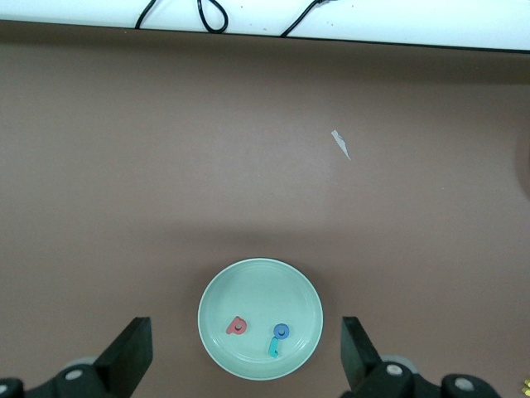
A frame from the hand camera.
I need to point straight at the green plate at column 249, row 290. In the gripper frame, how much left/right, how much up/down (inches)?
Move 0.8in to the left and 4.4in down.

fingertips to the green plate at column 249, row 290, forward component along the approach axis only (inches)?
That'd be 13.8in.

